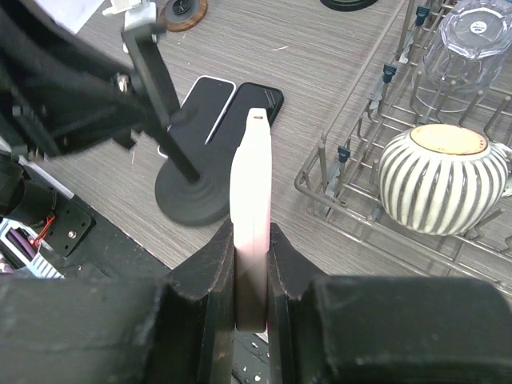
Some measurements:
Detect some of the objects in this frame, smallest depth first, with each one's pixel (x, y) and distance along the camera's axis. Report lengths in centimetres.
- striped ceramic mug: [435, 179], 24.3 cm
- clear drinking glass: [469, 48], 28.9 cm
- metal dish rack: [338, 178], 33.4 cm
- black round disc: [202, 202], 39.1 cm
- black smartphone: [249, 95], 46.7 cm
- black smartphone: [209, 98], 48.3 cm

